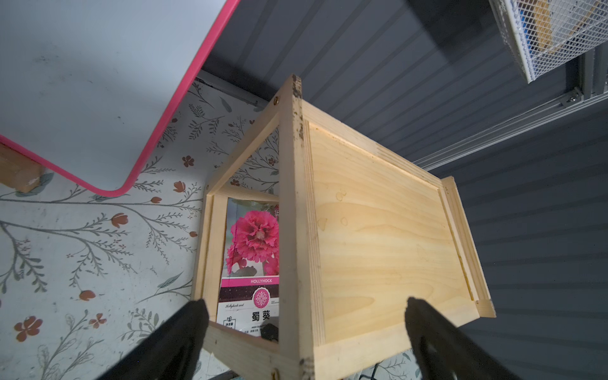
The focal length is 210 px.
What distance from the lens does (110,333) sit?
0.21 meters

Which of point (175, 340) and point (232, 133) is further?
point (232, 133)

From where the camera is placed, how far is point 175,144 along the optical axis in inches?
12.19

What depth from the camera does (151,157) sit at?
28.6 cm

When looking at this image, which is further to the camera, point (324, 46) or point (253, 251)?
point (324, 46)

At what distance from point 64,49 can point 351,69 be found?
0.40 metres

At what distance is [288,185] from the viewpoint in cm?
13.1

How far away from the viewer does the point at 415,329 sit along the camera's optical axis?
0.292 feet

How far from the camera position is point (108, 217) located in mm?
241

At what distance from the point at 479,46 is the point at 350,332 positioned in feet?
1.70

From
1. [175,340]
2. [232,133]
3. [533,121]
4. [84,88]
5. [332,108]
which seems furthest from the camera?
[533,121]

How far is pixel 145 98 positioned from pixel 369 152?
7.73 inches

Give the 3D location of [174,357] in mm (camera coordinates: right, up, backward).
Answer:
(-47, -57, -77)

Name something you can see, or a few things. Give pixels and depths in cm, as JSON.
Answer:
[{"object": "shelf", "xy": [379, 231], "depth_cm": 18.3}]

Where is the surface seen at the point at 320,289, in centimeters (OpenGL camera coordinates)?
(1.0, -5.3, -12.1)

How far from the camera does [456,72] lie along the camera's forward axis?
0.44 metres

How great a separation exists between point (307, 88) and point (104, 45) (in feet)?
1.16

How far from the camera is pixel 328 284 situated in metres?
0.13
